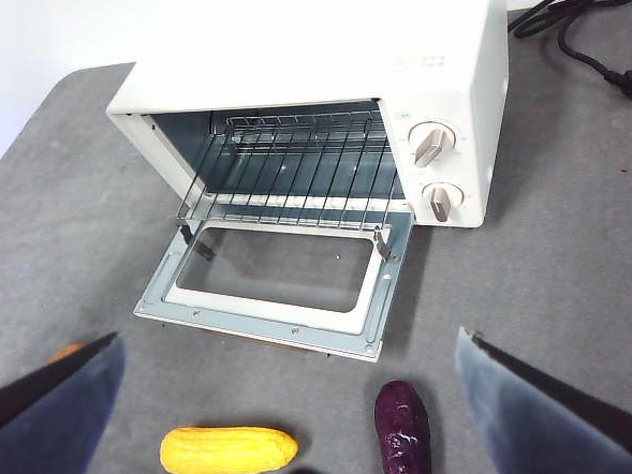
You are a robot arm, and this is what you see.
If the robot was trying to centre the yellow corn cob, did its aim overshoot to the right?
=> yes
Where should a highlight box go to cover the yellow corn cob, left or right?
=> left
